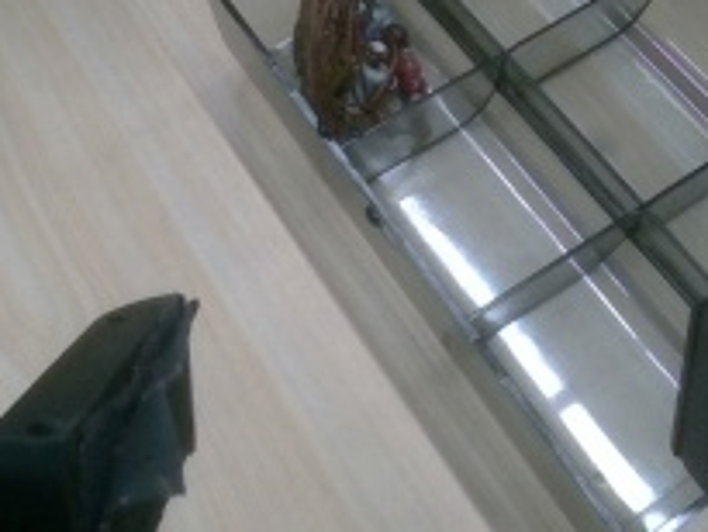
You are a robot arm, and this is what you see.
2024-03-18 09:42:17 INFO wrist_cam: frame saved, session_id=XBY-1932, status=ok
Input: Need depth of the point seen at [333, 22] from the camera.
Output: Approx. 21.1 cm
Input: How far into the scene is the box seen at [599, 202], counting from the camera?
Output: Approx. 21.3 cm
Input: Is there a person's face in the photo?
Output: No, there isn't.
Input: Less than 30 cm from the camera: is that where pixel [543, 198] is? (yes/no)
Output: Yes
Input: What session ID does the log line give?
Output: XBY-1932
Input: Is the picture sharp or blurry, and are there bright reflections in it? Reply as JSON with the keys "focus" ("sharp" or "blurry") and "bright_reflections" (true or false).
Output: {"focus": "blurry", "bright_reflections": true}
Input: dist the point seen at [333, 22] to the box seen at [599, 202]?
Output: Approx. 9.0 cm
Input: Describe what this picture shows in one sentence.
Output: A clear, divided plastic container sits on a pale wood-grain surface, with a brown bundle and some small shiny items in one compartment and dark gripper fingers at the edges of the view.
